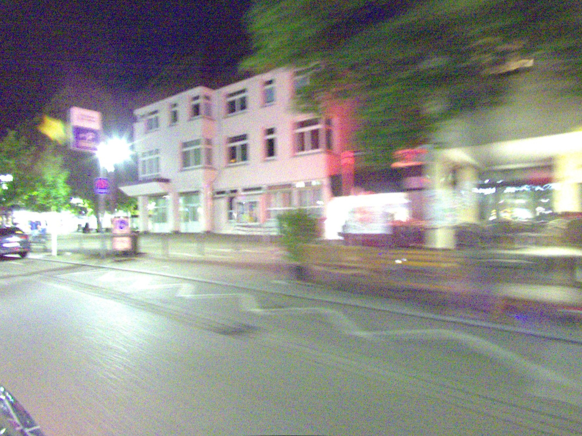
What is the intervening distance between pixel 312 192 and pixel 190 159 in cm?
1105

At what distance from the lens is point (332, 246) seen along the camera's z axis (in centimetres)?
744

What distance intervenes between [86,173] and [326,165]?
3215cm

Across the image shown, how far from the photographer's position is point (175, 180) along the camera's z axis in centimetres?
2962

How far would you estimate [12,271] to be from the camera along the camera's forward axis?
1257 centimetres

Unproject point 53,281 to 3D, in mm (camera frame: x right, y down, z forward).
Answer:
(-6566, 1712, 10030)

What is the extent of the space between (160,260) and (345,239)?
7184 mm

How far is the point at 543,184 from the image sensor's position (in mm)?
13989

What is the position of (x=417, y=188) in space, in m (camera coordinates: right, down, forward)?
(5.91, -1.34, 16.99)

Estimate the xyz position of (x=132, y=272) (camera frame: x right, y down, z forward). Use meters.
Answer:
(-4.82, 1.61, 11.00)

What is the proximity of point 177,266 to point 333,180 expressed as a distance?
12.7 m

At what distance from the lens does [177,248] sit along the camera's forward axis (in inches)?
768

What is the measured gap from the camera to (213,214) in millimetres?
28794

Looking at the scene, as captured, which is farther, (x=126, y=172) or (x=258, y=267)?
(x=126, y=172)

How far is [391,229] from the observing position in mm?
12316

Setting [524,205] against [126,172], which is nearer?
[524,205]

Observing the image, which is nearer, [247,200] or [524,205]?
[524,205]

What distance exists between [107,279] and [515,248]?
11.7 meters

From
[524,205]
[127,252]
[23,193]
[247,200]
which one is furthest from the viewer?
[247,200]

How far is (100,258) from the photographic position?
15457 mm

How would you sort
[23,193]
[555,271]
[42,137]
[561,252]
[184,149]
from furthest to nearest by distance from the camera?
[42,137]
[184,149]
[23,193]
[561,252]
[555,271]

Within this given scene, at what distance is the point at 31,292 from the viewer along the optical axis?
27.0ft

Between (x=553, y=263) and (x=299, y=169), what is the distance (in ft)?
55.0
